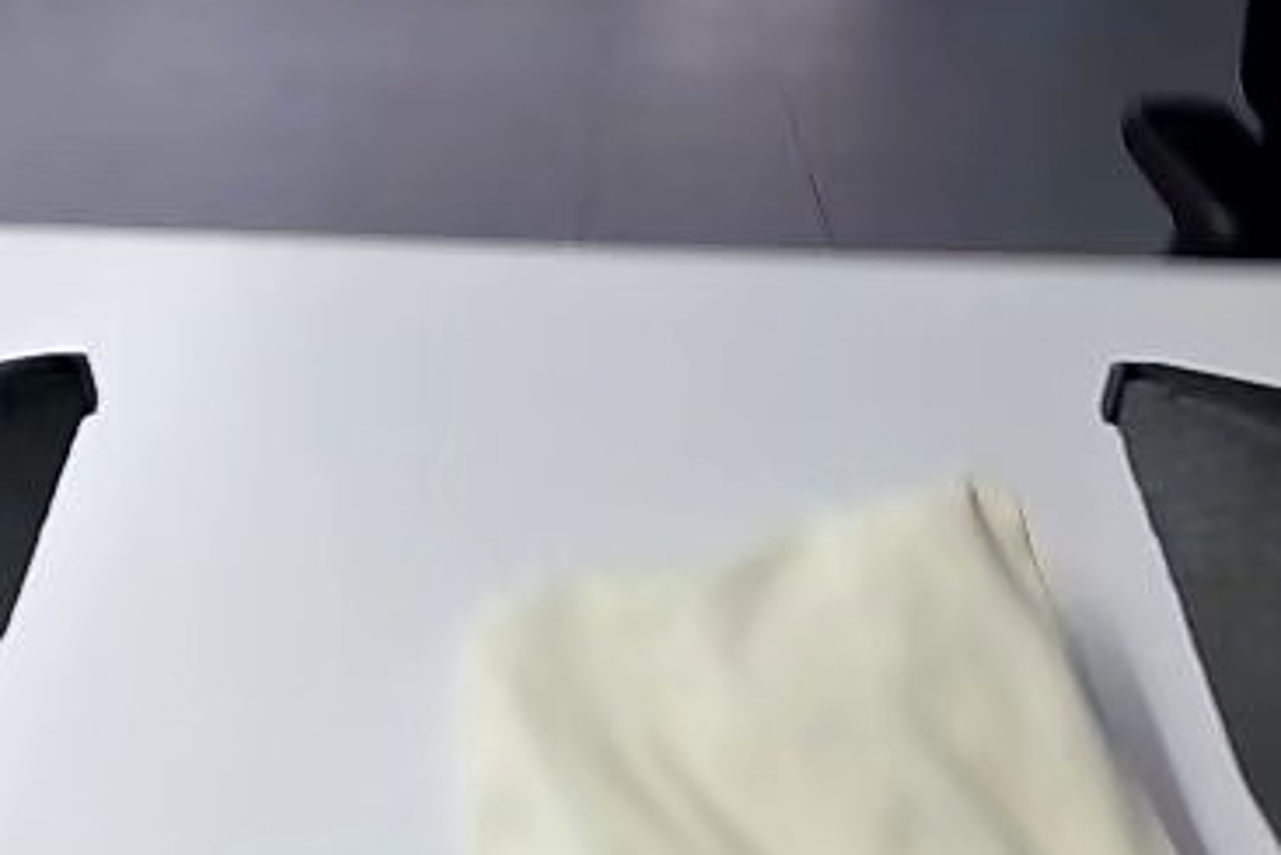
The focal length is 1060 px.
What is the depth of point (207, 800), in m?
0.247
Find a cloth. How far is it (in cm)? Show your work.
Location: (808, 835)
Edges: (465, 790), (1136, 790)
Span in the image = 1136 - 465 = 671 px
Real span ~ 16.1 cm
Depth = focal length * real span / span in the image = 1060 * 16.1 / 671 = 25.4 cm
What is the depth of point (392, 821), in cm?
24.5
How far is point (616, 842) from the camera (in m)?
0.243
